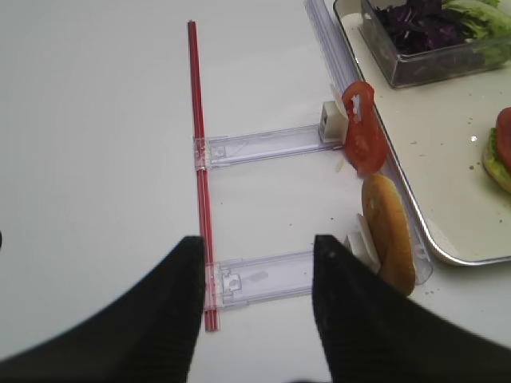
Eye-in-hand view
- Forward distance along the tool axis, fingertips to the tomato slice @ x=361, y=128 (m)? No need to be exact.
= 0.26
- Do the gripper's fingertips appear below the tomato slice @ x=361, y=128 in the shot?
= yes
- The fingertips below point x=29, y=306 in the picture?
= no
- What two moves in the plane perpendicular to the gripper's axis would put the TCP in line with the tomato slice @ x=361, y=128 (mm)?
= 103 right, 28 down
